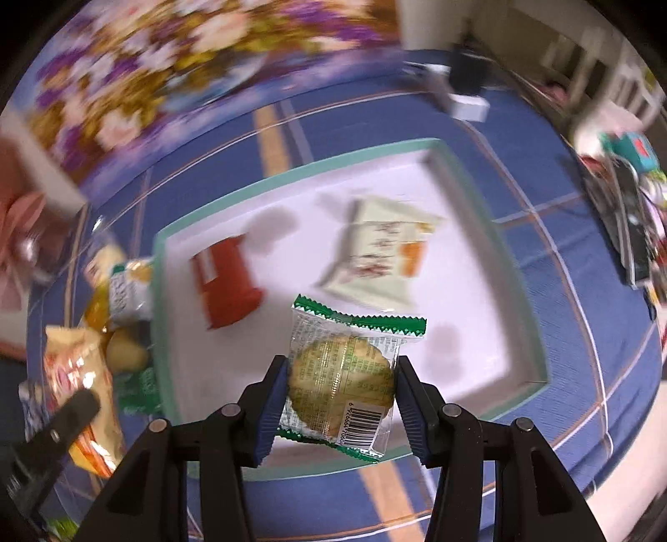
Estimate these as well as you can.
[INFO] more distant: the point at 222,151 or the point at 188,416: the point at 222,151
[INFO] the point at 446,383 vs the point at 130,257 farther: the point at 130,257
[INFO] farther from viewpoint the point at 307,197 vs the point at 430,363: the point at 307,197
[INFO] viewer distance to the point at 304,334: 5 inches
